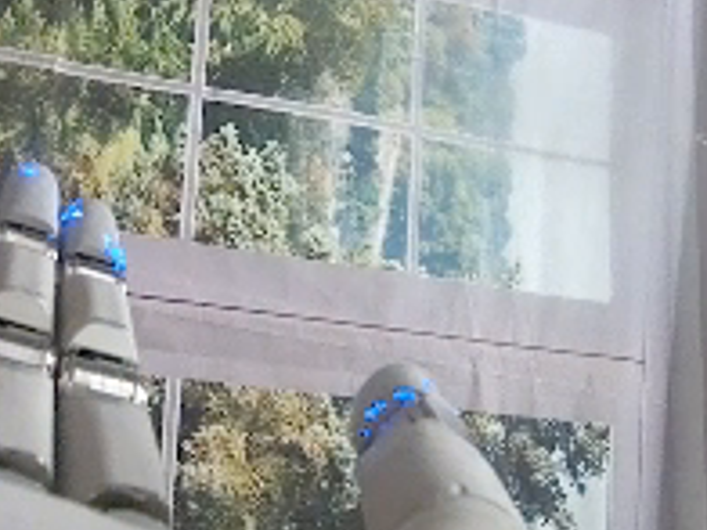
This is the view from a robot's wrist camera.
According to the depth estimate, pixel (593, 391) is 31.0 in from the camera.
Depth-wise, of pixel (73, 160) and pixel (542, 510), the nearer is pixel (73, 160).
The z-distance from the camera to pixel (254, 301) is 25.4 in.
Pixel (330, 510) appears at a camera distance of 25.8 in.
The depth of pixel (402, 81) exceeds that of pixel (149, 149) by 4.6 in.
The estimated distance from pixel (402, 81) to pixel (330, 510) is 13.4 in.
